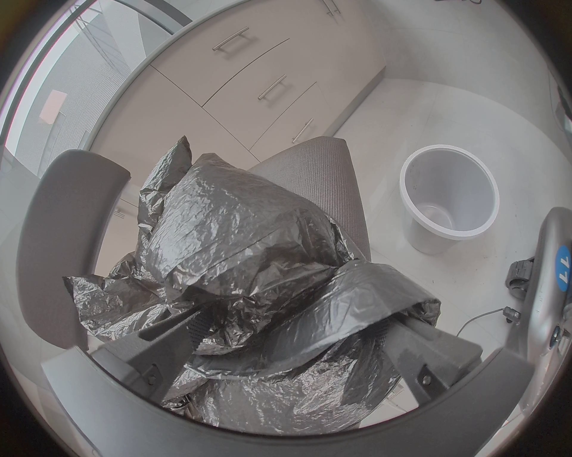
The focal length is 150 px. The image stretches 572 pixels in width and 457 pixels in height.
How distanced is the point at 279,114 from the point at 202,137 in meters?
0.308

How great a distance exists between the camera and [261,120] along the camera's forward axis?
0.496 metres

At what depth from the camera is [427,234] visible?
0.274 meters

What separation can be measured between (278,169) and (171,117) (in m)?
0.433

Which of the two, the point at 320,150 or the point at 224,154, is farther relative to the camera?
the point at 224,154

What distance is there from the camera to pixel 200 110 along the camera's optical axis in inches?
14.30

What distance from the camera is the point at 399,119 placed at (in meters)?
0.594

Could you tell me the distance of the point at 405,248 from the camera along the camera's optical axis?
0.422 metres

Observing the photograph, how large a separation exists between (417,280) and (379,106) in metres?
0.979

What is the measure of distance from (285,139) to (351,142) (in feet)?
1.219

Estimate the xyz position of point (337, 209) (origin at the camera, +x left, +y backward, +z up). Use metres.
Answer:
(-0.043, -0.122, 0.016)

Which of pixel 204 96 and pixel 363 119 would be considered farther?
pixel 363 119

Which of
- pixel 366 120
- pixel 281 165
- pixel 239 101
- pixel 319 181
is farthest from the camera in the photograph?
pixel 366 120

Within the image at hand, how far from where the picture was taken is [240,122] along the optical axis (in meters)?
0.457

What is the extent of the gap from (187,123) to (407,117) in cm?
99.6

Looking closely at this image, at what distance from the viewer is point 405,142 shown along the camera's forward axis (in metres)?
0.538

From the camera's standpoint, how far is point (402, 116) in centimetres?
58.4

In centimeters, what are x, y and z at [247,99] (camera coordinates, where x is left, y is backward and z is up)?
(12.9, -42.4, 44.3)

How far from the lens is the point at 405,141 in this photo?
0.540 metres

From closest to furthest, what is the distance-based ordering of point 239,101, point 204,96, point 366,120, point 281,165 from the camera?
point 281,165 < point 204,96 < point 239,101 < point 366,120

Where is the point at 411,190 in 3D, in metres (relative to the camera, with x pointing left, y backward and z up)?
(-0.362, -0.363, 0.110)

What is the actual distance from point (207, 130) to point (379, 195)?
652mm

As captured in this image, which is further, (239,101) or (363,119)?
(363,119)
